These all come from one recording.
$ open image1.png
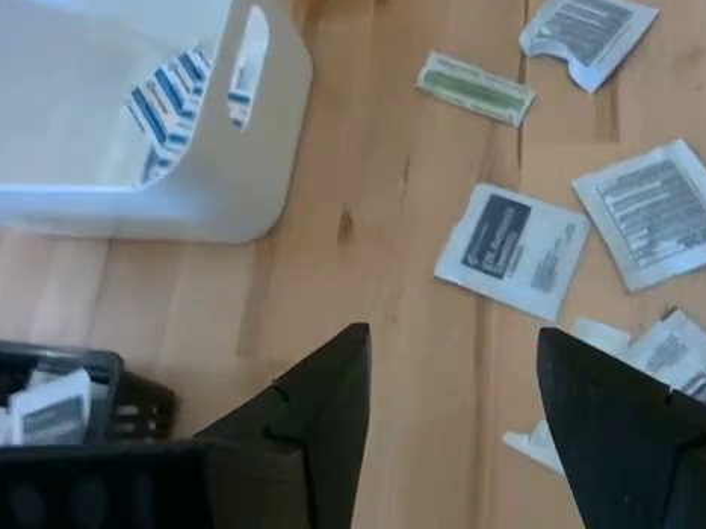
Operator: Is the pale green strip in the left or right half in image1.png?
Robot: right
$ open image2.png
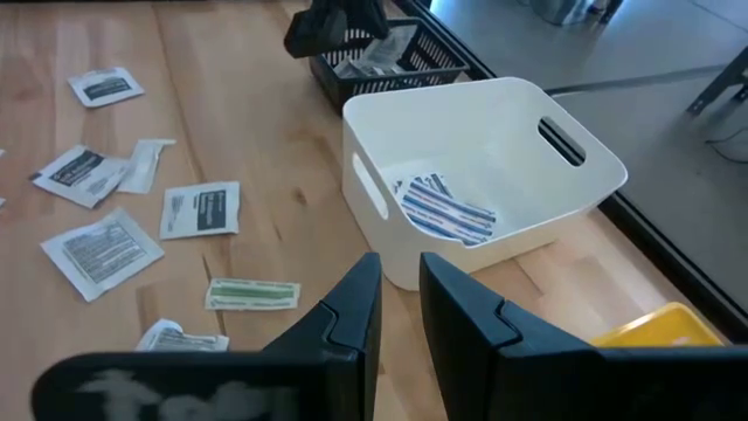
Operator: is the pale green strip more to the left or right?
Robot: left
